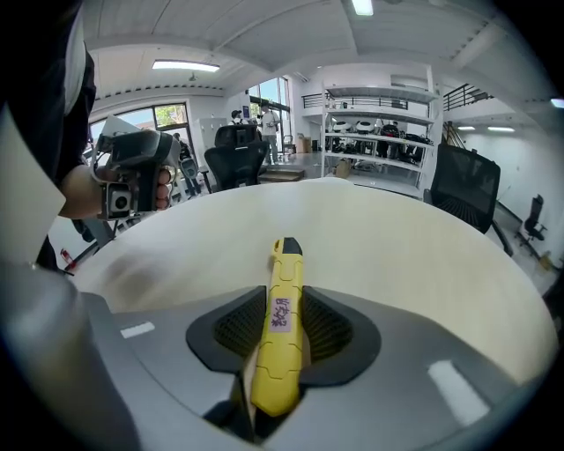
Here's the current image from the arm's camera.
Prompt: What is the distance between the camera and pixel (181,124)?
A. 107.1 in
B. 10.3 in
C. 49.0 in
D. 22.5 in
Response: A. 107.1 in

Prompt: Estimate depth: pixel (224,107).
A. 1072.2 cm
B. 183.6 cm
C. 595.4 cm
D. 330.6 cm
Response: D. 330.6 cm

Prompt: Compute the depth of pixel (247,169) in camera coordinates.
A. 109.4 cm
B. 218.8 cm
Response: A. 109.4 cm

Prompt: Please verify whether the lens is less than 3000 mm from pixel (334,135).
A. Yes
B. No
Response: A. Yes

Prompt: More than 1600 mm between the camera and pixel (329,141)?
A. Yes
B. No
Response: A. Yes

